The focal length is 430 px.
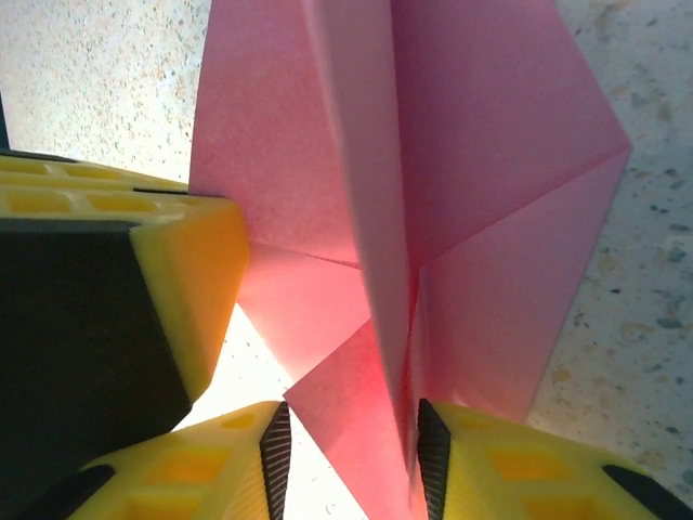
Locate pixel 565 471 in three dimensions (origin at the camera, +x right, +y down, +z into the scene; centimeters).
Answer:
(3.2, 3.0, 6.1)

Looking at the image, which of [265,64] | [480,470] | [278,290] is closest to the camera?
[480,470]

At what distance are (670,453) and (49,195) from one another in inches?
4.53

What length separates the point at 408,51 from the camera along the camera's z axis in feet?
0.315

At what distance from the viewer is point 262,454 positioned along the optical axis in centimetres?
6.9

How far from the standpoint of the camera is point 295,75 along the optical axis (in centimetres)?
8.9

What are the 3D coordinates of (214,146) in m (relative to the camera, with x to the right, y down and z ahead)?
(-0.030, -0.026, 0.095)

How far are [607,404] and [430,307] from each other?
42 millimetres

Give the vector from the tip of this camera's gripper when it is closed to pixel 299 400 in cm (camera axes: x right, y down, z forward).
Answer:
(-1.5, 0.4, 2.6)

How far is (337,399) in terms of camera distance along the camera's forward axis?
11.7 cm

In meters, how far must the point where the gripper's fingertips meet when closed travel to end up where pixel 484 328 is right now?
0.036

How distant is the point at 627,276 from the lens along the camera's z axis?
7.5 cm

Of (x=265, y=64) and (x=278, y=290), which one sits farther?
(x=278, y=290)

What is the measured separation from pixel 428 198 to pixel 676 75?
4.9 cm

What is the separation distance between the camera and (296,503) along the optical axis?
17.2cm

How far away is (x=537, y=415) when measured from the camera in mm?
91

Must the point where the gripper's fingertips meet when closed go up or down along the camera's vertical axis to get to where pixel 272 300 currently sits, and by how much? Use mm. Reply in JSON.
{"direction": "up", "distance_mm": 25}

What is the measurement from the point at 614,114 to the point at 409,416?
3.12 inches

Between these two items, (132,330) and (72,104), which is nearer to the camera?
(132,330)

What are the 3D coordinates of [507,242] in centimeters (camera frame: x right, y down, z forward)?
(3.3, -0.5, 8.9)

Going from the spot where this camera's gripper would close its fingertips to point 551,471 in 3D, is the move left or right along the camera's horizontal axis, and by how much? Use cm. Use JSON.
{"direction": "right", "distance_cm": 2.9}

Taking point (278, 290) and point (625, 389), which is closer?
point (625, 389)

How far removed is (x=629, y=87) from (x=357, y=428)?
100mm

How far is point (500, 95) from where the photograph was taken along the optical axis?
3.31 inches

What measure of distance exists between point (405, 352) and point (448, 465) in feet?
0.127

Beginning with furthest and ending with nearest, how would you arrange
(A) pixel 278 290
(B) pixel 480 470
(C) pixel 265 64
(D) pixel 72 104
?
(D) pixel 72 104 → (A) pixel 278 290 → (C) pixel 265 64 → (B) pixel 480 470

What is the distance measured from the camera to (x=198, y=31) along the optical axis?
0.527ft
